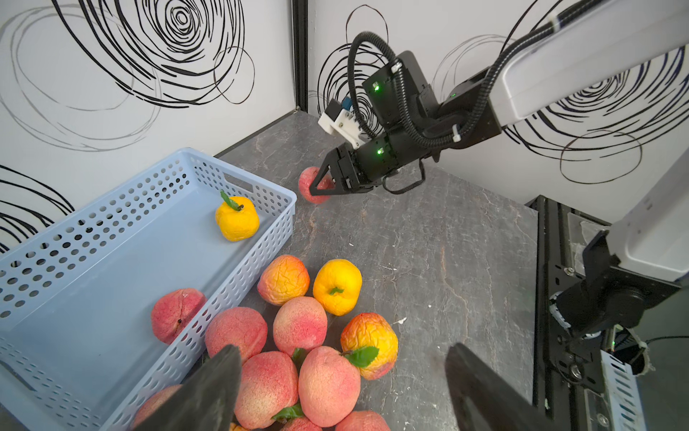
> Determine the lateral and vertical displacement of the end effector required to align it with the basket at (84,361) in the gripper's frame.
To center the basket at (84,361) on the tool axis, the gripper moves 12.5 in left and 7.7 in down.
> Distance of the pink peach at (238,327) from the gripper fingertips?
About 9.2 in straight-line.
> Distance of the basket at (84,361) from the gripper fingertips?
About 15.5 in straight-line.
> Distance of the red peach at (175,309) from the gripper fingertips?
About 11.5 in straight-line.
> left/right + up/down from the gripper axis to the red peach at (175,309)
The gripper should go 8.1 in left and 5.5 in down.
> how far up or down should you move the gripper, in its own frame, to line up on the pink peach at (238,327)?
The gripper should go 5.7 in down.
